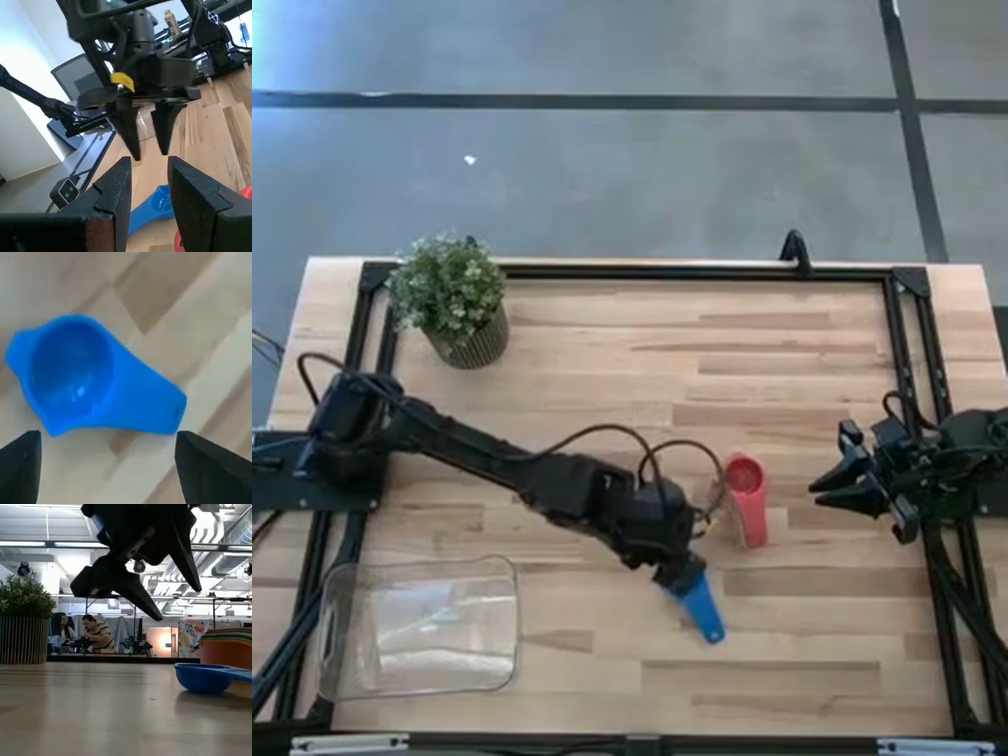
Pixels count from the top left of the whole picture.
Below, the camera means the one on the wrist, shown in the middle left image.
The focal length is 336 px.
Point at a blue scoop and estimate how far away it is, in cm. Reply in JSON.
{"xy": [86, 392], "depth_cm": 17.6}
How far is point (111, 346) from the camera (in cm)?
17.2
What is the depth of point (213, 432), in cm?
25.5
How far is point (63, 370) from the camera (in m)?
0.170
